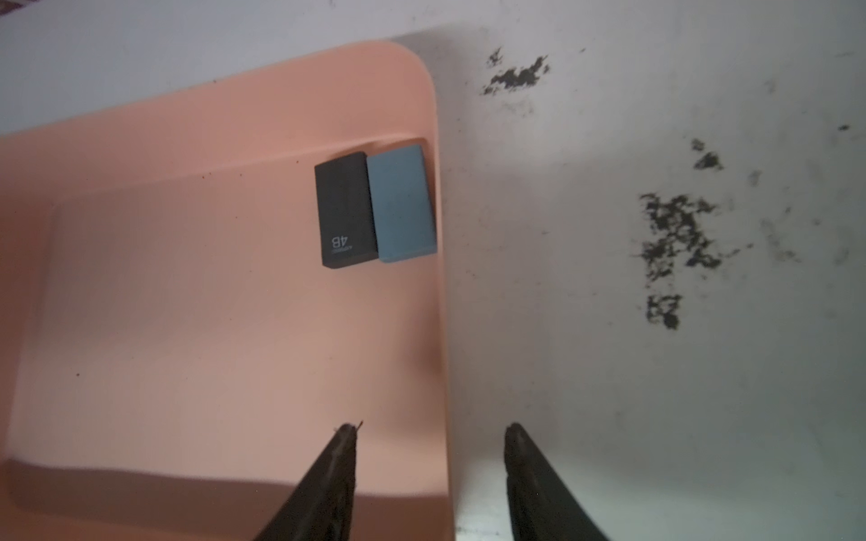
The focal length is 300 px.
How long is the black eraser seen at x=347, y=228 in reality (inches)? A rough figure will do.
2 in.
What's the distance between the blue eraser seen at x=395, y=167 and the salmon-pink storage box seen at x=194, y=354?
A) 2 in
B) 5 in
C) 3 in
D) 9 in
B) 5 in
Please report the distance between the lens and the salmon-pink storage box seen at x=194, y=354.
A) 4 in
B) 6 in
B) 6 in
